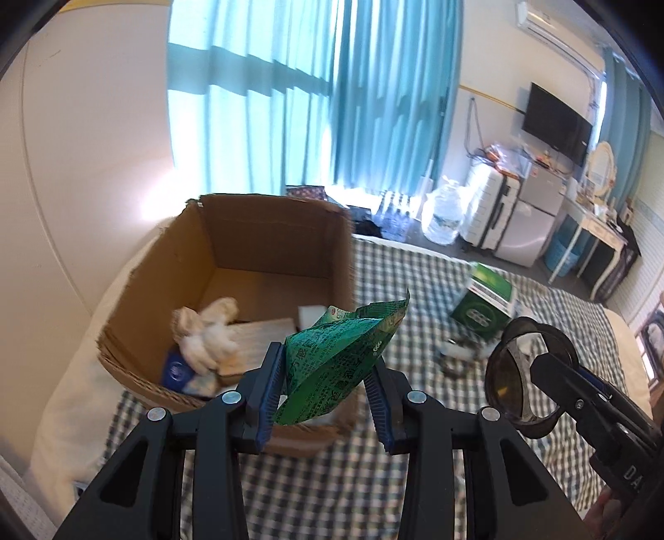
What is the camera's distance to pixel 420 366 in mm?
322

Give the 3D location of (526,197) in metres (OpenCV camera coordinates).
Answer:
(1.369, -0.580, 1.229)

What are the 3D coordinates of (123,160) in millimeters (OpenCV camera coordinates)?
(-360, -225, 316)

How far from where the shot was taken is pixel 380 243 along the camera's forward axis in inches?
19.19

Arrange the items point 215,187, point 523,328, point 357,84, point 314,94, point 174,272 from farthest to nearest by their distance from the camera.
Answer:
point 357,84, point 314,94, point 215,187, point 174,272, point 523,328

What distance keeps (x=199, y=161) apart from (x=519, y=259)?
210.9cm

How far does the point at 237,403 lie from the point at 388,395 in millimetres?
50

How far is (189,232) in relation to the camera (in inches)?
12.22

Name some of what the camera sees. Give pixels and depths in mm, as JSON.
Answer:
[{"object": "teal curtains", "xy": [316, 104], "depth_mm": 1366}, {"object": "cardboard box", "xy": [249, 291], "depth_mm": 387}]

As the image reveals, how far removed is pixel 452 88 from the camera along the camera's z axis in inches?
48.41

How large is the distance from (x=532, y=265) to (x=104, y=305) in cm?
248.6

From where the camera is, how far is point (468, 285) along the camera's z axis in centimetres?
33.6

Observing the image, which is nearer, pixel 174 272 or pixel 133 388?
pixel 133 388

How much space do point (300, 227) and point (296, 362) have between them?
271 millimetres

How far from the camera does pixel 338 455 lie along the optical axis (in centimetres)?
24.0

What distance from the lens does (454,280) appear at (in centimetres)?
44.2

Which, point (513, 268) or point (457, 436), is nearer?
point (457, 436)

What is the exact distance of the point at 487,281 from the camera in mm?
342
